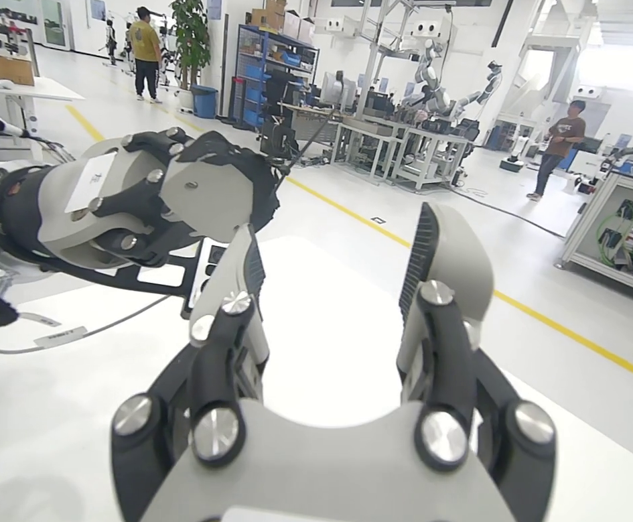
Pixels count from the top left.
[request] Estimate the distance that separates the spot at pixel 501,362 and the spot at pixel 620,277. Report lengths in m.
[reply] ~1.8 metres
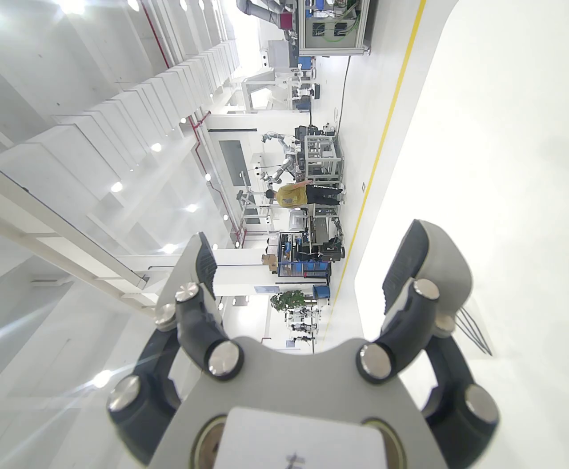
[request] Estimate the distance that separates the spot at pixel 74,327 and the spot at pixel 261,30. Report lengths in m.
[reply] ~8.0 metres
